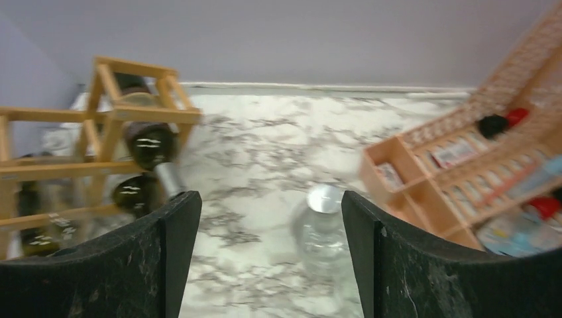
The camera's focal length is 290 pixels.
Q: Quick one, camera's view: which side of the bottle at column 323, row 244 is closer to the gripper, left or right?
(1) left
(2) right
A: 1
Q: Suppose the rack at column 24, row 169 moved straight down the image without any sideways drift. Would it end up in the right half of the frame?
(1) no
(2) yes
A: 1
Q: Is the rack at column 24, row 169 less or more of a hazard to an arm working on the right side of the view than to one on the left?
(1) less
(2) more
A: 1
